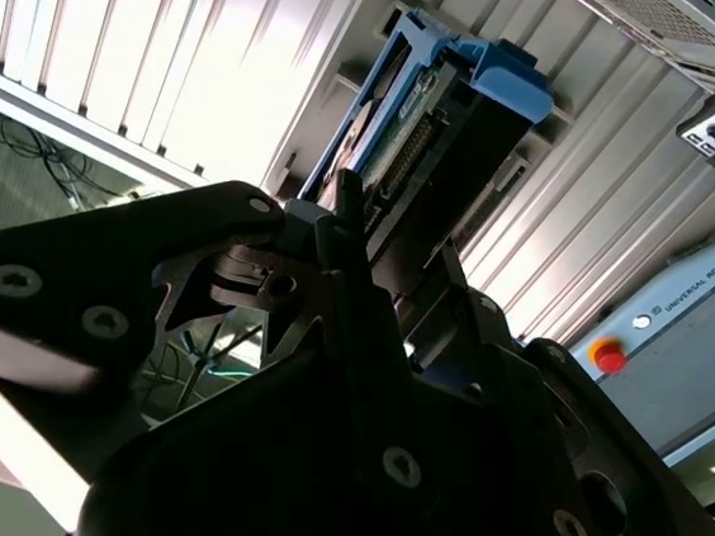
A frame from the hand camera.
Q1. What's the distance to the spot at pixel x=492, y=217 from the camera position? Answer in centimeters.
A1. ~50.9 cm

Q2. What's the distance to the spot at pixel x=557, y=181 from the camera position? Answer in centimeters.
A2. ~48.7 cm

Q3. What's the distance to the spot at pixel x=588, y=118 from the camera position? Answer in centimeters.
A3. ~45.5 cm

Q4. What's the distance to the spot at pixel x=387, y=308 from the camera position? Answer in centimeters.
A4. ~9.5 cm

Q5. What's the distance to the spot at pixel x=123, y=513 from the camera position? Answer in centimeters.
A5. ~5.5 cm

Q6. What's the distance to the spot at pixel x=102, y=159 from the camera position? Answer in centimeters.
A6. ~48.6 cm

